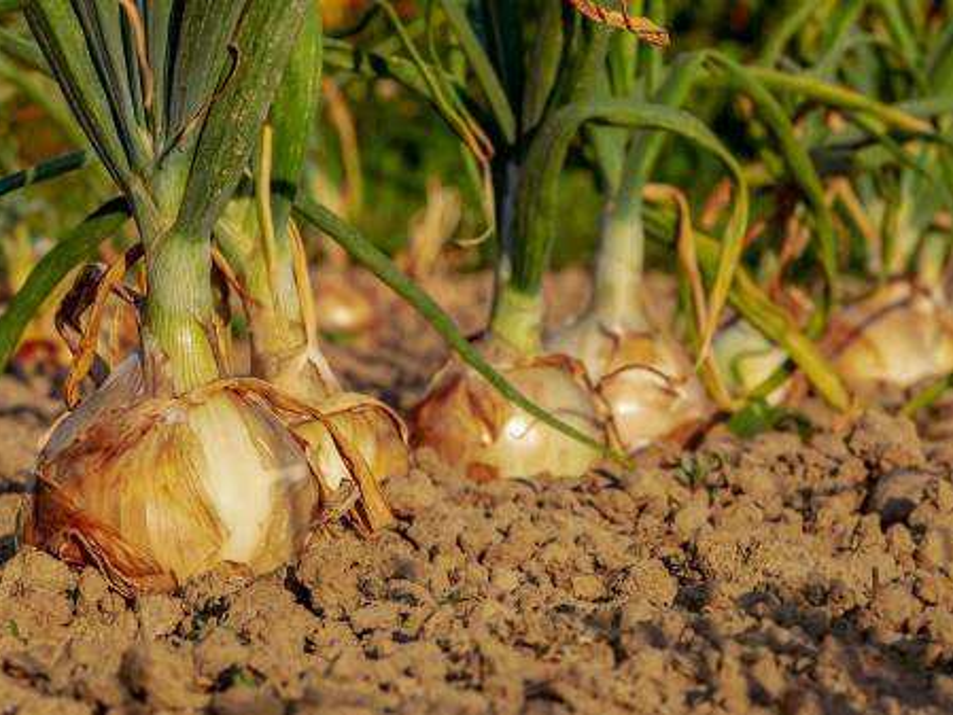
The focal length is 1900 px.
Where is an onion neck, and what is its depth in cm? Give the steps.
Location: (183, 308)
Edge pixels: (175, 232), (192, 389)
Size in the image = √((192 - 175)² + (389 - 232)²) = 158 px
Physical size ≈ 4.4 cm
Distance from the camera = focal length · physical size / size in the image = 1900 · 4.4 / 158 = 52.9 cm
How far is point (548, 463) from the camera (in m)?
0.66
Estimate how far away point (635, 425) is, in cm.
70.9
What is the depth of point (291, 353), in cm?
58.7
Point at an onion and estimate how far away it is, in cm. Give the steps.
Location: (179, 480)
Edge pixels: (35, 480), (374, 484)
Size in the image = √((374 - 35)² + (484 - 480)²) = 339 px
Physical size ≈ 9.2 cm
Distance from the camera = focal length · physical size / size in the image = 1900 · 9.2 / 339 = 51.6 cm
